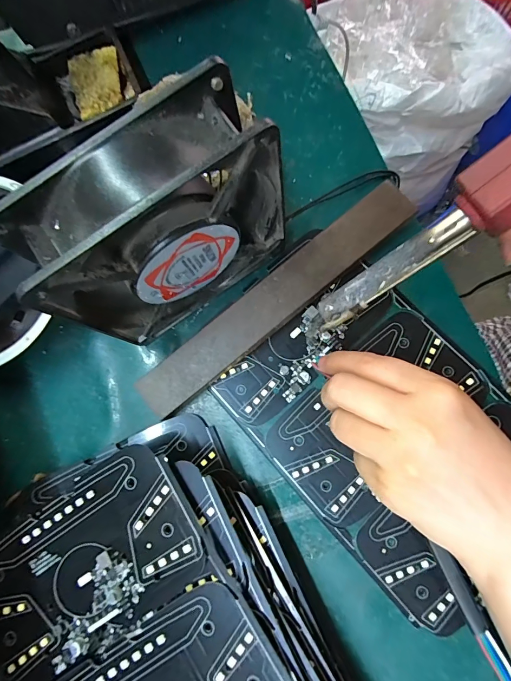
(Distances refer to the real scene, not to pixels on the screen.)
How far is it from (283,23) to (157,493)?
0.337 meters

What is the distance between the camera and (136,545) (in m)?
0.193

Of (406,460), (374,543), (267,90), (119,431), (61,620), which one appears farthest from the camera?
(267,90)

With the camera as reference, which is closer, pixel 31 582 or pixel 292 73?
pixel 31 582

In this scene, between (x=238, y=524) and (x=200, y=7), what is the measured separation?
1.190 ft

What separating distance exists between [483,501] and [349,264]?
14.5 centimetres

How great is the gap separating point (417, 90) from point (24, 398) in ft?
1.953

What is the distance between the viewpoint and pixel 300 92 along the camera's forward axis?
10.54 inches

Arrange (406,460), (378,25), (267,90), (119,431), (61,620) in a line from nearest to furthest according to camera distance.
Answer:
(406,460), (61,620), (119,431), (267,90), (378,25)

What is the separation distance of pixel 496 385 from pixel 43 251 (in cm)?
25.7

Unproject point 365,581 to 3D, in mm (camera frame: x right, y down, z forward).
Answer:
(65, 144, 219)

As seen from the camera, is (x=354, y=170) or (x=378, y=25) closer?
(x=354, y=170)

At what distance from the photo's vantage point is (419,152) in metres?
0.581

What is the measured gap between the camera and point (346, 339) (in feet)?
0.792

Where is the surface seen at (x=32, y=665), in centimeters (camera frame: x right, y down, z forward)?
(-11.6, 16.9, 19.1)

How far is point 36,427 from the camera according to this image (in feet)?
0.829

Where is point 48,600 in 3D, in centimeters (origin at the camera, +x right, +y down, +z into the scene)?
(-11.1, 13.9, 19.7)

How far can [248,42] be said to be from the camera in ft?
0.913

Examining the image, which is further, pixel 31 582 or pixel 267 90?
pixel 267 90

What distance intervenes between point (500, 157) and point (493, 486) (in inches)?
5.62

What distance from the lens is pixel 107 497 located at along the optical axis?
0.201 m

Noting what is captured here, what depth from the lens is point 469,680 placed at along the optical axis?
0.209 meters

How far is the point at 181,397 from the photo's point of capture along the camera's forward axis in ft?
0.756
